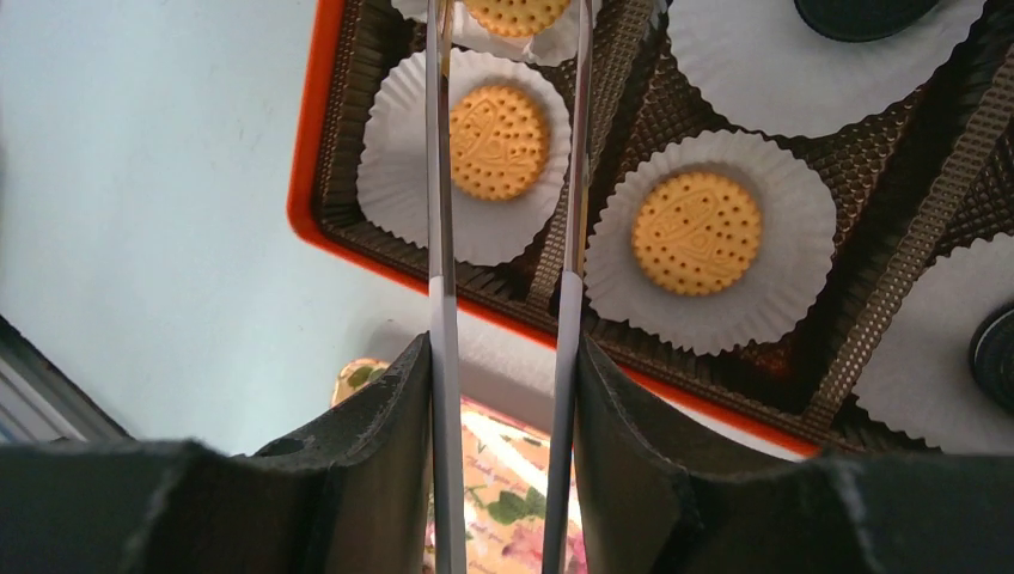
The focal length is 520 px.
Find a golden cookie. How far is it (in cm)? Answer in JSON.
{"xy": [698, 218], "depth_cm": 19.3}
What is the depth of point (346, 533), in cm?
6.7
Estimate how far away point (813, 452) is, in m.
0.169
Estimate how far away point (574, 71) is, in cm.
20.1
